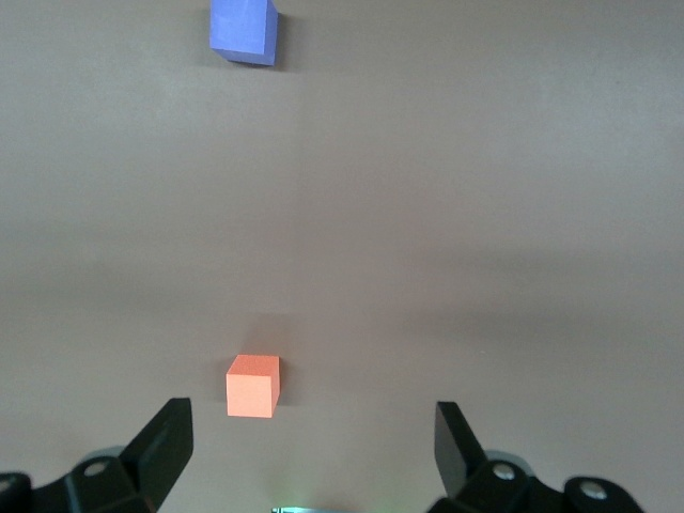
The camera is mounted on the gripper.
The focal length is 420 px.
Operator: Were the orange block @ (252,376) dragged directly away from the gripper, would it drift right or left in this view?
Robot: left
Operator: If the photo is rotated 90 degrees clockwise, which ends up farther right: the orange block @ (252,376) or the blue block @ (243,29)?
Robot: the blue block
